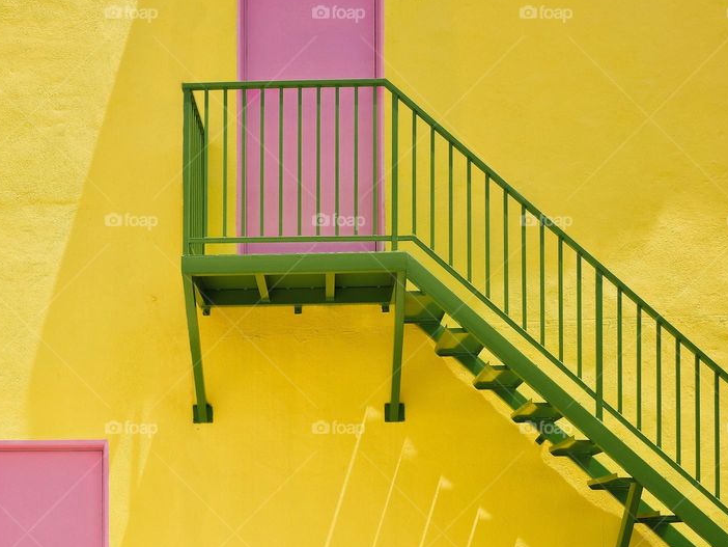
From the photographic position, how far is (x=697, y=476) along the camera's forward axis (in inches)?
265

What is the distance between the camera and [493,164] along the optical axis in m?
7.31

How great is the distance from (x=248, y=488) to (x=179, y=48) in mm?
3213

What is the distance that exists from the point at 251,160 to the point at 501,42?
6.62ft

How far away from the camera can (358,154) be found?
7257mm

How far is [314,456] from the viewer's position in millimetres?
7002

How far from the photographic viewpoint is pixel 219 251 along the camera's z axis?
7274 mm

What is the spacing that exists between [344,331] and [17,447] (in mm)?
2486

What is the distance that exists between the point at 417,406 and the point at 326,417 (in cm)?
64

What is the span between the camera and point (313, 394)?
7.07 m

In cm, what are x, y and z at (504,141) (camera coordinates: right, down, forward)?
(101, -95, 733)

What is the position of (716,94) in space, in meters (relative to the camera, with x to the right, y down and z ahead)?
(2.54, -1.29, 7.42)

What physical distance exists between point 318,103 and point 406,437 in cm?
238

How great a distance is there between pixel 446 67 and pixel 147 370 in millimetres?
3061

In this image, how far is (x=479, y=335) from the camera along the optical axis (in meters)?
6.10

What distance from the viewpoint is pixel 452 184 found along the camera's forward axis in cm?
697

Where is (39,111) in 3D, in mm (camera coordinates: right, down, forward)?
(-2369, -1183, 7272)

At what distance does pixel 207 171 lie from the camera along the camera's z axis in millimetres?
7289
